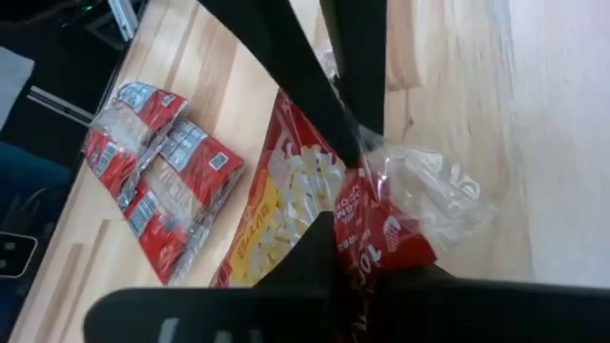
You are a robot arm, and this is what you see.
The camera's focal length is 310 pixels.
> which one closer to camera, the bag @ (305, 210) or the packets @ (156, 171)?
the bag
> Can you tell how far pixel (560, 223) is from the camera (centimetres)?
12.8 cm
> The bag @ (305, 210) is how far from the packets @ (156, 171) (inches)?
7.3 in
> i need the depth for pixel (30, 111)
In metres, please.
1.949 m
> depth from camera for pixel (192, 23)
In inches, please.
14.2 in
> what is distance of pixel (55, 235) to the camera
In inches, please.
13.6 in
